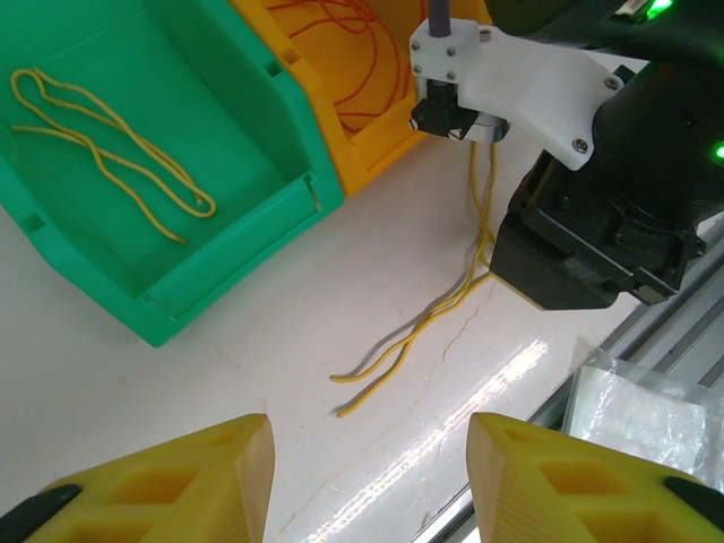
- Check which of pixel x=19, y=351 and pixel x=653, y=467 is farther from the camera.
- pixel x=19, y=351
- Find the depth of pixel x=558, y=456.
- 7.0 cm
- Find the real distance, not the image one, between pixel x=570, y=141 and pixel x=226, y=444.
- 14.8 cm
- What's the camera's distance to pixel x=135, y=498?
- 6.7 cm
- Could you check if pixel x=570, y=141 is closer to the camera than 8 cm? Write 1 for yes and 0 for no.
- 0
